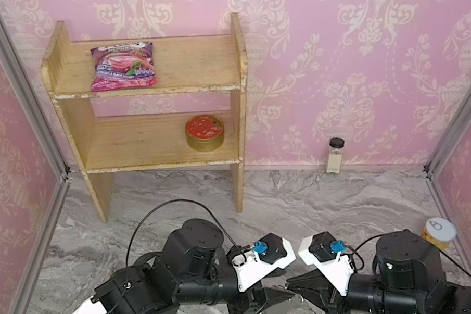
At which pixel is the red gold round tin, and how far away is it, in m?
(204, 134), 0.965 m
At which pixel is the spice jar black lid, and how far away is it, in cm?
(335, 144), 117.3 cm
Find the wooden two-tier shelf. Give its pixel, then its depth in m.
(104, 146), 0.990 m
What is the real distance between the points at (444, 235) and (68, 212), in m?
1.04
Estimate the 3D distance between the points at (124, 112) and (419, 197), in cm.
91.2
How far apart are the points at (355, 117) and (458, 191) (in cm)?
38.1
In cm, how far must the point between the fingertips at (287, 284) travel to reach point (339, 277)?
9.3
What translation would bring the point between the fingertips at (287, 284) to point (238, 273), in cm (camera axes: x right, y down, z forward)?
-8.0, -2.8, -6.6
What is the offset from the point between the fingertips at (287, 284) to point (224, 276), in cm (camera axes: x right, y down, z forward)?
-10.0, -2.6, -7.6
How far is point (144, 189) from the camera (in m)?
1.19
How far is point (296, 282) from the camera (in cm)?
60.8
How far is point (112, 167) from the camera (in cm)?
94.9
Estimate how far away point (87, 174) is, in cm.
94.9
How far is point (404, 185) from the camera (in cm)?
119.1
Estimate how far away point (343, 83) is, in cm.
104.2
